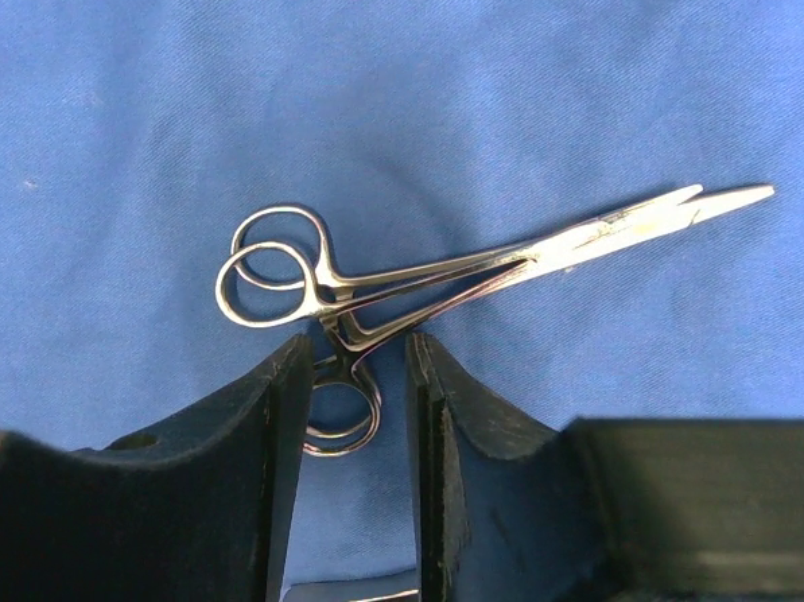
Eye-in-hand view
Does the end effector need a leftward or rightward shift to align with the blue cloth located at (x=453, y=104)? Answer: Right
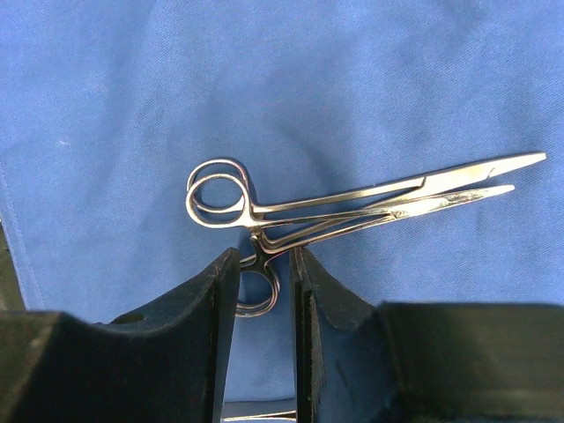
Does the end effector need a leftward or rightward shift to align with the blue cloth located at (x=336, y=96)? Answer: Right
